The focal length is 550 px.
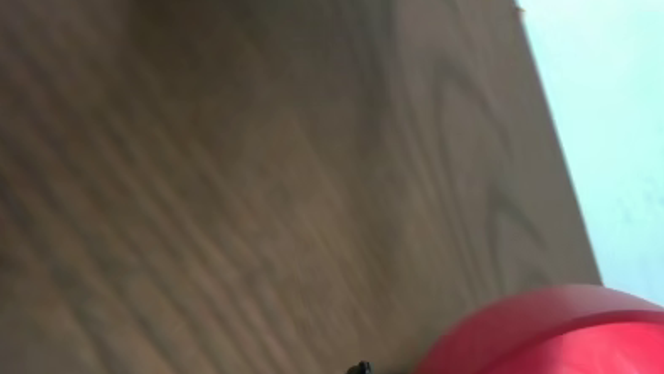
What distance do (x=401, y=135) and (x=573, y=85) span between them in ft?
0.552

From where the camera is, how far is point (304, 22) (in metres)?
0.281

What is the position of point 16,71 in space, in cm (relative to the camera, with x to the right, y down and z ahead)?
(-10.9, -4.0, 20.8)

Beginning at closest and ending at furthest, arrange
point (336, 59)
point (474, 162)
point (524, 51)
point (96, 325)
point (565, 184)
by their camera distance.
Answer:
1. point (96, 325)
2. point (336, 59)
3. point (474, 162)
4. point (524, 51)
5. point (565, 184)

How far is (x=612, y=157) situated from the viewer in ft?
1.398

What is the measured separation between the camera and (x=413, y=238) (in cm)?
34.8

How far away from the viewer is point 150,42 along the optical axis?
236mm

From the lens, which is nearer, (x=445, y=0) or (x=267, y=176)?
(x=267, y=176)

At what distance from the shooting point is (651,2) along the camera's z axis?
327mm

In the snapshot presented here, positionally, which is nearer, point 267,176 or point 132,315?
point 132,315

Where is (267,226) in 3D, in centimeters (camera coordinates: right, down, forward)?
(-3.1, 2.0, 27.8)

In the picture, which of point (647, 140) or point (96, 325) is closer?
point (96, 325)

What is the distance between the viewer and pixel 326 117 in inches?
11.61

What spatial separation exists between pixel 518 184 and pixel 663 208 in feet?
0.430

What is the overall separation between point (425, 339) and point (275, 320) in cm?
12.6

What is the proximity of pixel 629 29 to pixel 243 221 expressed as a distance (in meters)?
0.282

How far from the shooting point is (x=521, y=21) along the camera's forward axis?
40.0 centimetres

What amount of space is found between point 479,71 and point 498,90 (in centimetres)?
2.7

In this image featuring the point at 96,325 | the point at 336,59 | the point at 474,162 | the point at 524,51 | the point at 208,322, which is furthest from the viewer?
the point at 524,51

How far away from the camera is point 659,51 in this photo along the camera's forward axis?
34.3 centimetres

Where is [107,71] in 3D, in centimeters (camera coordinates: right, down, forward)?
(-8.6, -4.4, 22.7)

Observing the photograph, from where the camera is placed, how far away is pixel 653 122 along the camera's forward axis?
379mm

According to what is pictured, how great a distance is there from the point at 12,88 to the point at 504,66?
0.999 feet
